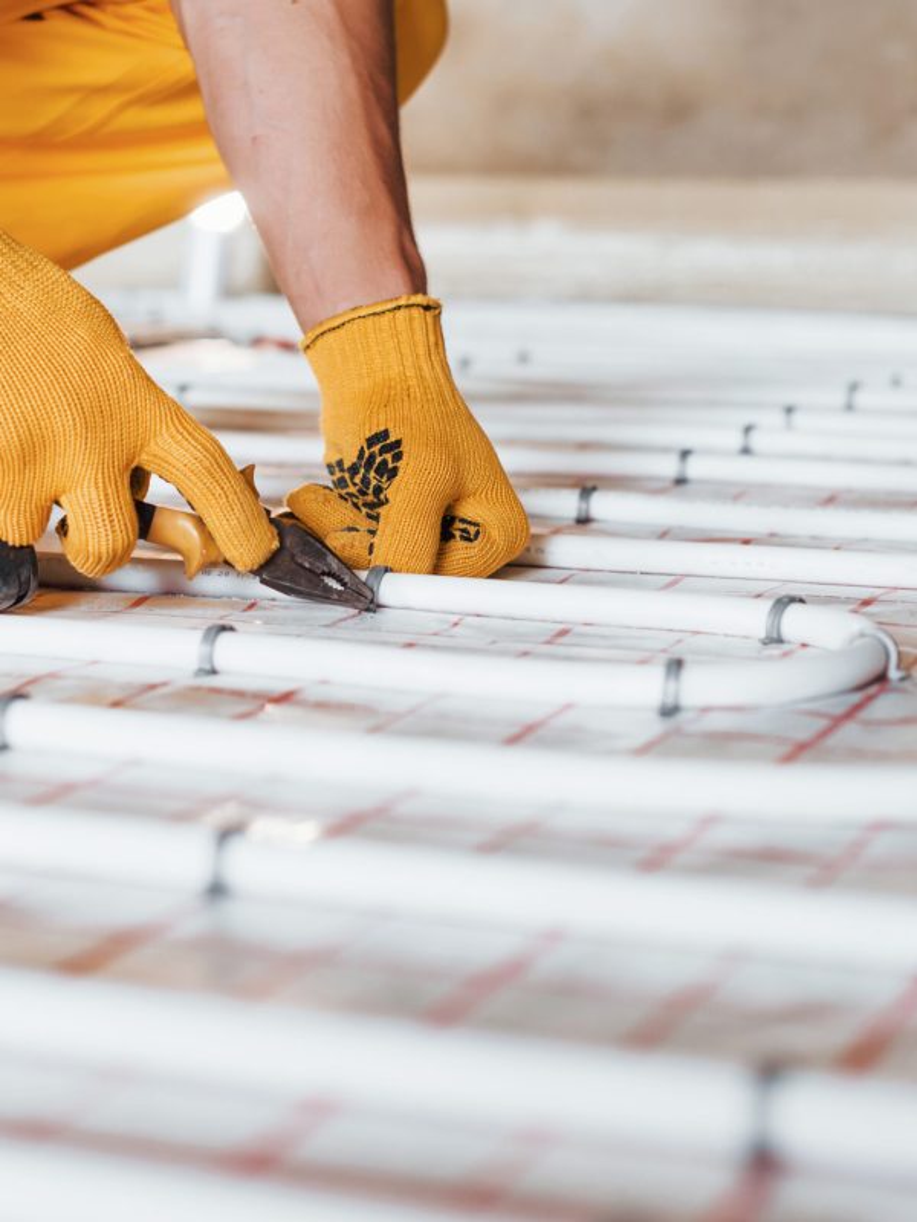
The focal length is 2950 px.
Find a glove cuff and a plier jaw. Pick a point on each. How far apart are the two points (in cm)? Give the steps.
Glove cuff: pixel (378, 344), depth ≈ 153.6 cm
Plier jaw: pixel (312, 570), depth ≈ 146.7 cm
Difference across the image ≈ 12.3 cm
Depth difference = 153.6 - 146.7 = 6.9 cm
Total distance = sqrt(difference across the image^2 + depth difference^2) = sqrt(12.3^2 + 6.9^2) = 14.1 cm
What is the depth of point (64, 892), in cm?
114.0
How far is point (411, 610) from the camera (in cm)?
147.2
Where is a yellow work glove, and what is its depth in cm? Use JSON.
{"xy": [404, 451], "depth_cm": 150.0}
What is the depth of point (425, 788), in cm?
122.0
